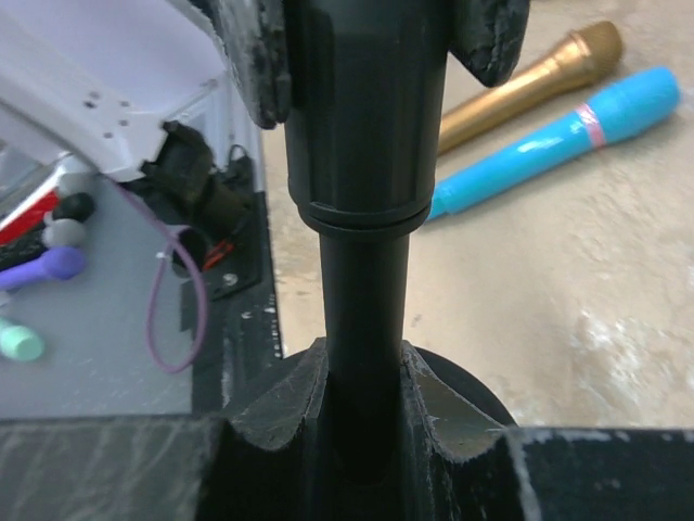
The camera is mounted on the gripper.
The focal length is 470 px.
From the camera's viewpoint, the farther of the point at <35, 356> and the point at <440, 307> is the point at <35, 356>.
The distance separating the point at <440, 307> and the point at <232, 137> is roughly 42.2 centimetres.
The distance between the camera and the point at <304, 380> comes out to 10.5 centimetres.
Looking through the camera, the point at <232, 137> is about 67.4 centimetres away.
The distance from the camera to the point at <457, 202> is 41.4 centimetres.
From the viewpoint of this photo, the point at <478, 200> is 41.3 centimetres away.
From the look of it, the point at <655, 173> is 35.7 centimetres from the camera.
